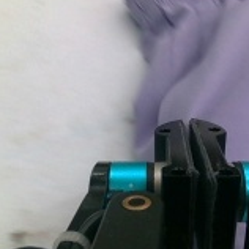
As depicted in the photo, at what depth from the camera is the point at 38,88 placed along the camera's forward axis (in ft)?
0.62

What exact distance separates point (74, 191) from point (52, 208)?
0.01m

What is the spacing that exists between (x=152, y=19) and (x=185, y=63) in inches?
1.76

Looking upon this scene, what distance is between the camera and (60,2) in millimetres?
242

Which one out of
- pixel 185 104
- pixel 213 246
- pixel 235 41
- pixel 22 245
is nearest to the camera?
pixel 213 246

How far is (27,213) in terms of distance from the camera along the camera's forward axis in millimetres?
144

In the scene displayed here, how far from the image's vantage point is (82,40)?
217 mm

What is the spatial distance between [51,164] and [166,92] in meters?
0.07

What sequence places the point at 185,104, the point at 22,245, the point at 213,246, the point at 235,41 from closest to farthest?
1. the point at 213,246
2. the point at 22,245
3. the point at 185,104
4. the point at 235,41

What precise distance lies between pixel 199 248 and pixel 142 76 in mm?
127

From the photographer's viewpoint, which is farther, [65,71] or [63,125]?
[65,71]

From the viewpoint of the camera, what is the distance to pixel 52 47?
212mm

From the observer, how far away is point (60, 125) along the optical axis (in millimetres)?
174

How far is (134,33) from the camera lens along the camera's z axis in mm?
222

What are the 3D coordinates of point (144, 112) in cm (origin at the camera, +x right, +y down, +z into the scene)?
(1.0, -0.6, 17.7)

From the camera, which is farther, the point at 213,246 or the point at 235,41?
the point at 235,41

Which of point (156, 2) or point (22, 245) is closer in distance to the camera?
point (22, 245)

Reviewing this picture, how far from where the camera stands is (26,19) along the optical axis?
0.23m

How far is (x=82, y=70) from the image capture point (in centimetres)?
20.0

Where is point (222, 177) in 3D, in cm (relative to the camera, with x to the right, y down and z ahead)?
(2.3, 1.2, 7.8)

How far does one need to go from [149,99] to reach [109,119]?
23mm

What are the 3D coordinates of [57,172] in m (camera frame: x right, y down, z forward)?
(-0.030, 0.022, 0.157)
